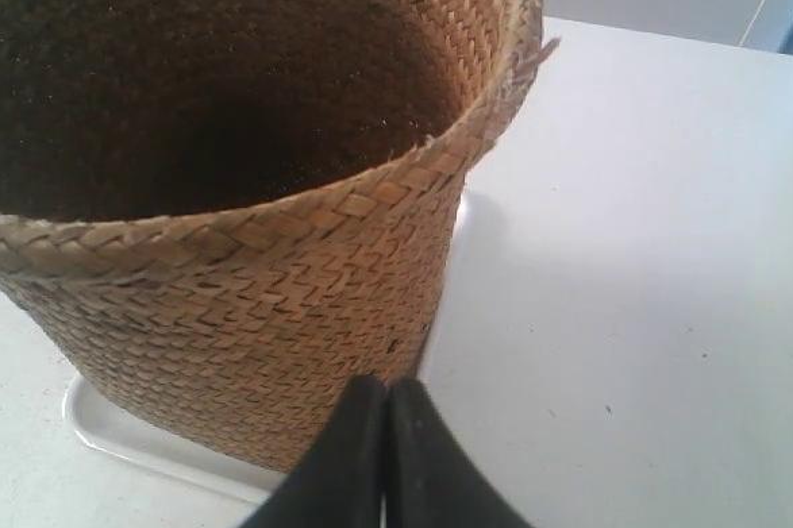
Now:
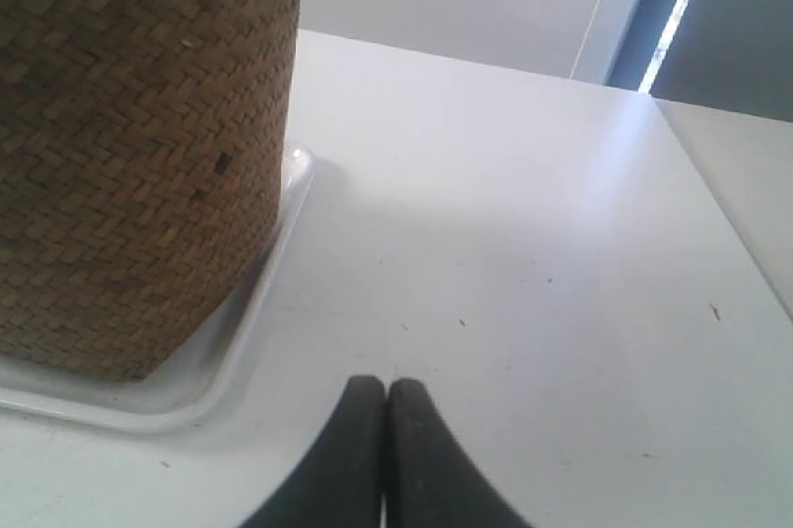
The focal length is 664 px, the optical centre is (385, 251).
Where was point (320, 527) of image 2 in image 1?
on the gripper
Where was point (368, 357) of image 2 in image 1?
[516, 447]
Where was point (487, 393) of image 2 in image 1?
[626, 495]
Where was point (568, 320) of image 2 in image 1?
[718, 409]
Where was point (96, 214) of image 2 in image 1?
[295, 409]
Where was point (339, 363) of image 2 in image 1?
[488, 454]
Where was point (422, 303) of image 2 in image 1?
[570, 384]
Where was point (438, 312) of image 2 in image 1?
[585, 396]
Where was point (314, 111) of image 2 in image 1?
hidden
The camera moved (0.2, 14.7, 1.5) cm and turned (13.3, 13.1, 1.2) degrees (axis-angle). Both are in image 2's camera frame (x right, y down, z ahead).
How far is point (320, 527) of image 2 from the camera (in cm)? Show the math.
Match in image 1: it moves with the camera, so can't triangulate
Depth by eye ~ 7.1 cm
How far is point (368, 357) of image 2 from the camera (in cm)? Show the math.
Match in image 1: (516, 447)
Lens distortion: small
Corrected for the turn = (516, 447) rotated by (-13.3, -13.1, -1.2) degrees = (373, 623)
Shift in y = 623 - 357 = 266 px
Pixels from centre = 623 - 251 = 372 px
Depth = (focal length * move down - pixels from centre * move ahead) / shift = (664 * 14.7 - 372 * 1.5) / 266 = (9760.8 - 558) / 266 = 9202.8 / 266 = 34.6 cm
